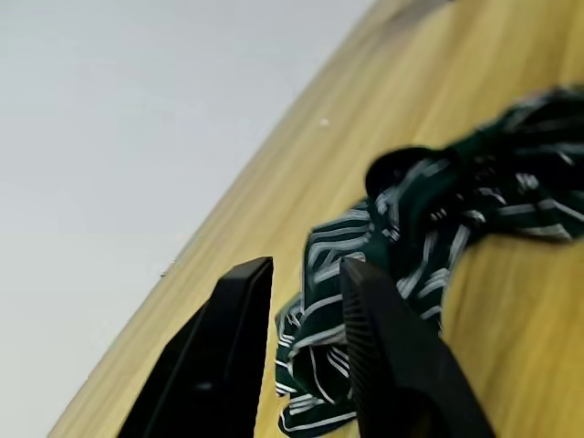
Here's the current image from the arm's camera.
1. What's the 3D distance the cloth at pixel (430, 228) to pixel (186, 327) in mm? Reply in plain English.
About 165 mm apart.
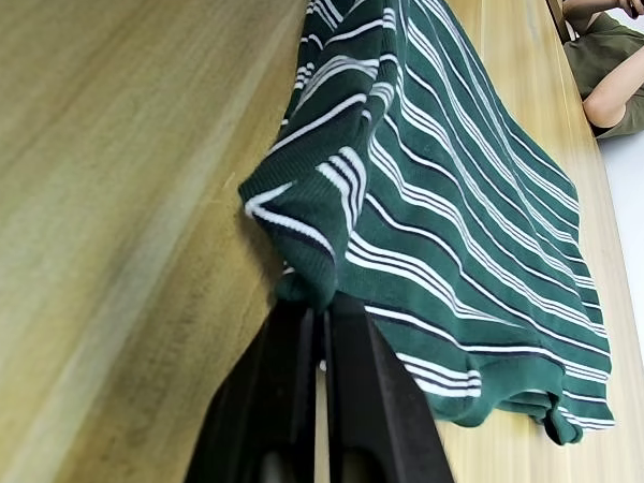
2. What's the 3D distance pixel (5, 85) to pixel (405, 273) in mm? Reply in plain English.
About 128 mm apart.
